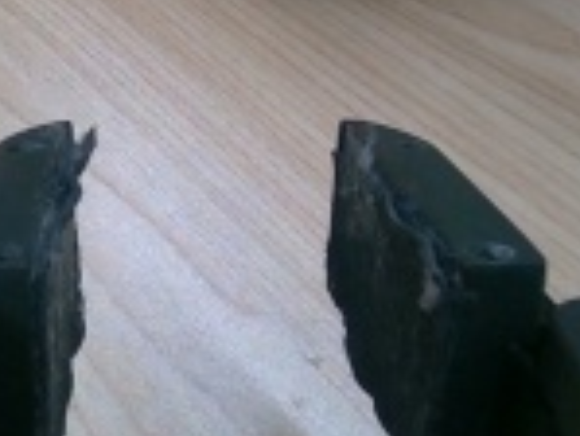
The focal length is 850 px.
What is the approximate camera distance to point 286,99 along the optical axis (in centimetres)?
17.8

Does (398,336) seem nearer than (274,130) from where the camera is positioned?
Yes

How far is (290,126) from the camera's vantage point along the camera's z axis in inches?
6.87

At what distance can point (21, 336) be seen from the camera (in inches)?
2.82

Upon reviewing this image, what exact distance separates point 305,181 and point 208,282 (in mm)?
29

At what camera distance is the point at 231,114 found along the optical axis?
6.89 inches

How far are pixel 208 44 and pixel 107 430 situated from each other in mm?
87

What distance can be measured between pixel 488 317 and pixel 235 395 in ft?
0.245

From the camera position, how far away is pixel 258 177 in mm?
168

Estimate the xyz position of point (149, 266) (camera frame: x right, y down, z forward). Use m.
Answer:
(-0.026, 0.009, 0.156)

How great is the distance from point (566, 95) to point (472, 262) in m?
0.118

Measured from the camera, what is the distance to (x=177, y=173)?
0.547 ft

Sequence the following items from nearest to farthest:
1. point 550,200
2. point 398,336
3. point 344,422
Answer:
point 398,336 → point 344,422 → point 550,200

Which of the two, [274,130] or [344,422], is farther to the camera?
[274,130]

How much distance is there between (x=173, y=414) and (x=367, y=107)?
7.5cm

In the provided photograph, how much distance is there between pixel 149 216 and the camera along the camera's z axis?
0.528ft

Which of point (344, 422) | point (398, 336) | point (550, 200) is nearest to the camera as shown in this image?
point (398, 336)

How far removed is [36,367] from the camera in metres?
0.073

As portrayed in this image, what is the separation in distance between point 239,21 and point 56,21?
0.042 meters

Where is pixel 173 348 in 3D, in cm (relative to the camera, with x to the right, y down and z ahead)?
(-2.1, 2.3, 14.8)

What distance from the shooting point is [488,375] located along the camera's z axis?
0.266 feet

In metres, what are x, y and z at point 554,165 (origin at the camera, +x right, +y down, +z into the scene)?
(0.050, -0.011, 0.174)
